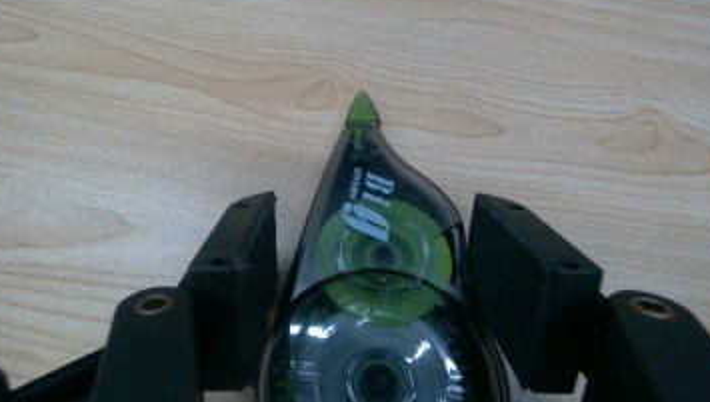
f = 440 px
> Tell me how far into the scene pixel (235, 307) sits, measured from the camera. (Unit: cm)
Around 6.9 cm.
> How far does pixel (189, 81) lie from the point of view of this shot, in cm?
Around 14.1 cm.
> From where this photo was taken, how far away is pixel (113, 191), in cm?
Around 11.8 cm.
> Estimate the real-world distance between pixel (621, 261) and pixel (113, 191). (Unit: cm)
Around 13.8 cm.
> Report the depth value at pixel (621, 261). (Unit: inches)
Around 4.6 in.
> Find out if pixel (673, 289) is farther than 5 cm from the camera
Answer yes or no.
Yes.
